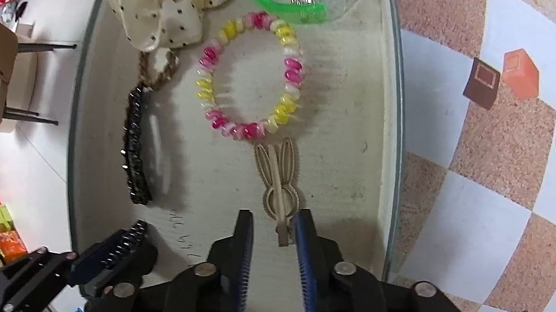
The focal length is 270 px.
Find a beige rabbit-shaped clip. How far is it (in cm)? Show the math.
Location: (278, 171)
Edges: (273, 145), (289, 239)
Apparent span = sqrt((289 - 273)^2 + (239 - 145)^2) = 95 px
True span: about 5.1 cm
Depth = focal length * true span / apparent span = 270 * 5.1 / 95 = 14.5 cm
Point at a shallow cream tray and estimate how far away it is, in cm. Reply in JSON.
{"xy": [345, 130], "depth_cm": 13.2}
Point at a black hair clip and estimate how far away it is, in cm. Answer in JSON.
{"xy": [140, 195], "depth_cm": 15.8}
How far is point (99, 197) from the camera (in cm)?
18.3
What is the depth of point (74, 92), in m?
0.159
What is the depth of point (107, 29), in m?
0.177
